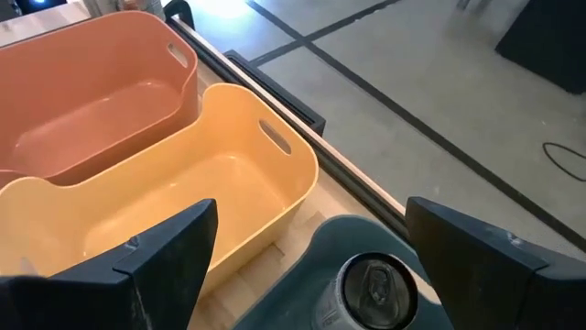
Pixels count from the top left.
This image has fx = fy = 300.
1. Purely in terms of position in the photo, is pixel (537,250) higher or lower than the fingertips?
Pixel (537,250) is lower in the photo.
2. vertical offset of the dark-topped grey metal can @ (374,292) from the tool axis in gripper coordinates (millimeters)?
It's 97 mm down in the gripper's frame.
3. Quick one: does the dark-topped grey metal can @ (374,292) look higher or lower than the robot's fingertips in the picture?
The dark-topped grey metal can @ (374,292) is lower in the picture.
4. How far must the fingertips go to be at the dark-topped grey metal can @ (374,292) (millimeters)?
Estimated at 124 mm.
